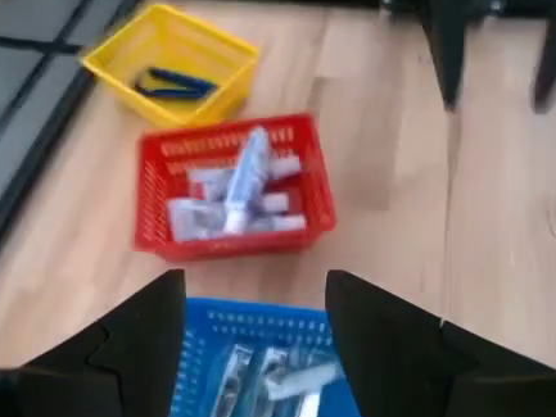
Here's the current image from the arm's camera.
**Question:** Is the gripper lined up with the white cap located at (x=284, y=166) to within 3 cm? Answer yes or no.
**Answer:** no

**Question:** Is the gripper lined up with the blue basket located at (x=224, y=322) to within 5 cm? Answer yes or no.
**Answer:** no

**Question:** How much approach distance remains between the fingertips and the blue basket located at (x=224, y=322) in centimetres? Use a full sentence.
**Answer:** The along-axis distance from the fingertips to the blue basket located at (x=224, y=322) works out to 16.3 cm.

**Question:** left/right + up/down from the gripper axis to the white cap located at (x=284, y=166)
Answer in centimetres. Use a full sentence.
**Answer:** The in-plane displacement from the gripper axis to the white cap located at (x=284, y=166) amounts to 4.5 cm right and 2.6 cm down.

